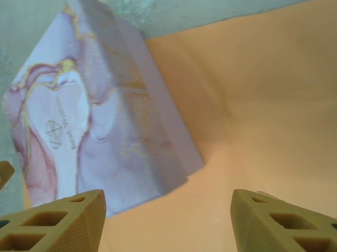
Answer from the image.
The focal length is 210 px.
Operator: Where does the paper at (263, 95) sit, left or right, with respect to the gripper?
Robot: The answer is right.
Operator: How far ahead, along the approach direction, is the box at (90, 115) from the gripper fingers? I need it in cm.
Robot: About 6.0 cm.
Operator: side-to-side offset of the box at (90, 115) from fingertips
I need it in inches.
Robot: Roughly 2.1 in to the left for the box at (90, 115).
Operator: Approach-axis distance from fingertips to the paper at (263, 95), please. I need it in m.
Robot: Around 0.073 m forward.
